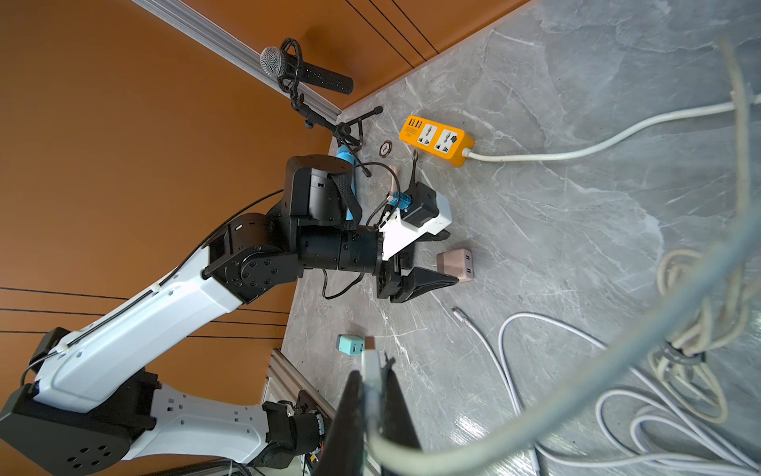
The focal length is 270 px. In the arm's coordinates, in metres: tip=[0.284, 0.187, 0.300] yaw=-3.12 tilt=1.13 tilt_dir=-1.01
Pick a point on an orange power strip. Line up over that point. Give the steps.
Orange power strip: pixel (436, 141)
Spot straight below the gripper: (581, 371)
Offset right in the image ≈ -0.117 m
Offset up in the image ≈ 0.335 m
Image right, in the arm's axes = (cos(yaw), sin(yaw)) = (cos(-3.12), sin(-3.12)) = (-1.000, -0.022)
Image up, in the arm's axes = (-sin(yaw), cos(yaw)) = (0.022, -1.000)
Move = offset right * image right + offset up * image up = -0.117 * (-1.000, -0.022) + 0.335 * (0.022, -1.000) = (0.124, -0.332) m
New position = tip + move = (0.284, 0.187) + (0.124, -0.332) = (0.408, -0.145) m
Distance to move = sqrt(0.124^2 + (-0.332)^2) = 0.354 m
Lined up already (within 0.02 m)? 0.354 >= 0.02, so no
